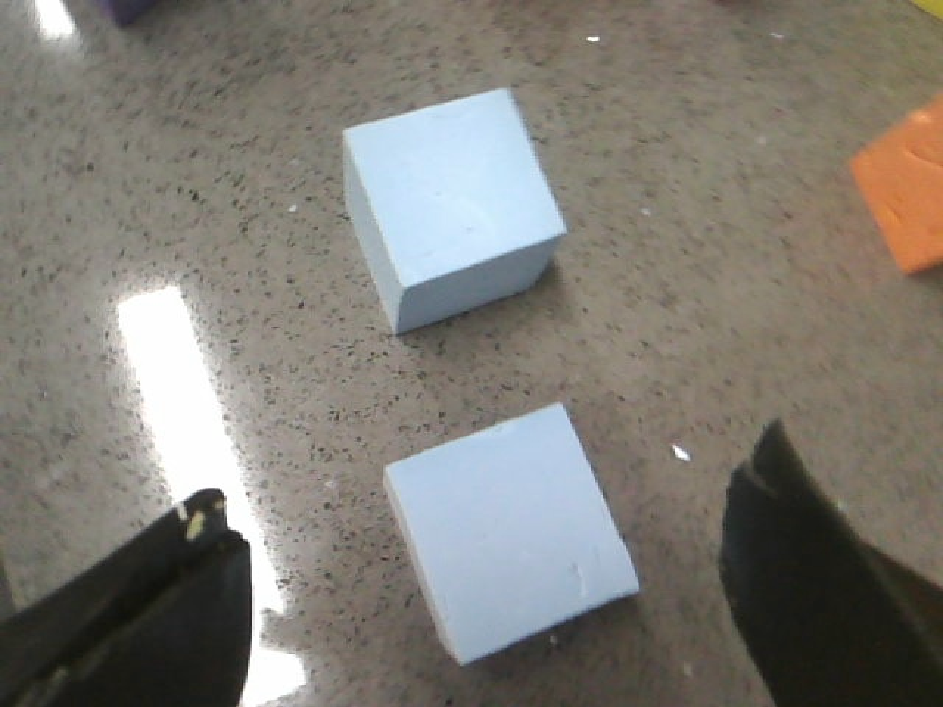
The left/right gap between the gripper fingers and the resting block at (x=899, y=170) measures 177 mm to the right.
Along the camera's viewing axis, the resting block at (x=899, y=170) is 308 mm out.
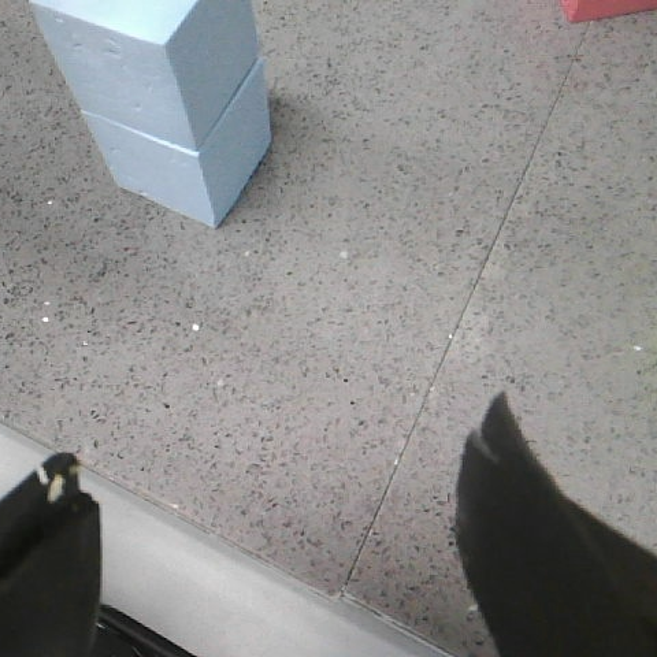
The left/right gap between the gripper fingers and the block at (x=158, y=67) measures 40 mm to the left.
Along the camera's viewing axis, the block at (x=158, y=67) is 244 mm out.
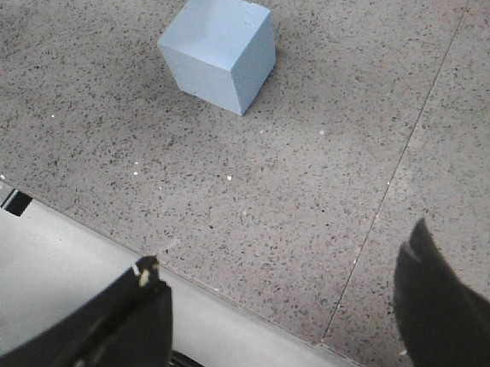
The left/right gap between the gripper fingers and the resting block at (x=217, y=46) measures 42 mm to the left.
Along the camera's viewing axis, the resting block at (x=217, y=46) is 295 mm out.
